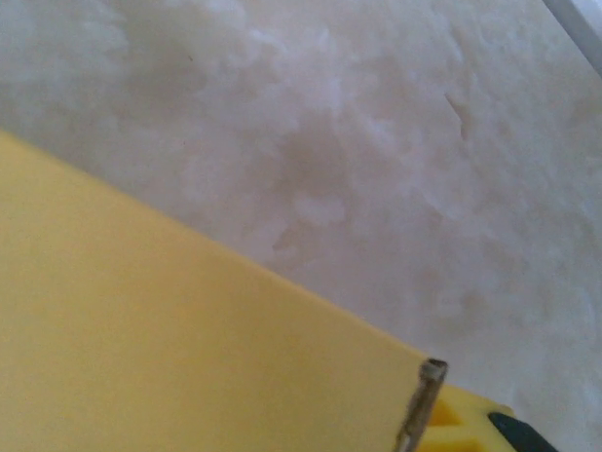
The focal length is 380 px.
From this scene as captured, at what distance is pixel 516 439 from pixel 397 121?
181mm

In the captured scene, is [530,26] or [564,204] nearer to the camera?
[564,204]

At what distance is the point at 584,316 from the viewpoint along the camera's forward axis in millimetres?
215

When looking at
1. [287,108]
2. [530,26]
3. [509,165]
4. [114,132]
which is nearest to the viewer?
[114,132]

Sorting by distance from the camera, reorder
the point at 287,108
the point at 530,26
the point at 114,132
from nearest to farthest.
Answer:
1. the point at 114,132
2. the point at 287,108
3. the point at 530,26

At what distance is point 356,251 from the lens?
19.1 centimetres

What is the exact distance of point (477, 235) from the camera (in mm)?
209

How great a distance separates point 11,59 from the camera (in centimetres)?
17.2

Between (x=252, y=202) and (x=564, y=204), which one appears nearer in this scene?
(x=252, y=202)

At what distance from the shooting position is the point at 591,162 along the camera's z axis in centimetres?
23.9

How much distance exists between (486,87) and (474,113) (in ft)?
0.070

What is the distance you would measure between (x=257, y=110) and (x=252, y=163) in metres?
0.028

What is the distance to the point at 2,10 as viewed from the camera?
0.175 m

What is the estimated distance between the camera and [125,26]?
187mm

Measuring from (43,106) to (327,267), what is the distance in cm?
15.0

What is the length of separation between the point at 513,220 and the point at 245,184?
0.151 m

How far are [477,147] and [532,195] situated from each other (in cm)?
4.3

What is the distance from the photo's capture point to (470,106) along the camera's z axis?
0.742 ft

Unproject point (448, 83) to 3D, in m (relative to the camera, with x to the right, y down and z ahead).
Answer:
(0.087, -0.084, 0.226)

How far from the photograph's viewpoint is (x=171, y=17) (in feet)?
0.636

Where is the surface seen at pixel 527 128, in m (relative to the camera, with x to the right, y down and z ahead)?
(0.138, -0.060, 0.233)

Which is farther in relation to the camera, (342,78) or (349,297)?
(342,78)

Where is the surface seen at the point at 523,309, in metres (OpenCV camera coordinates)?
(0.121, 0.045, 0.207)
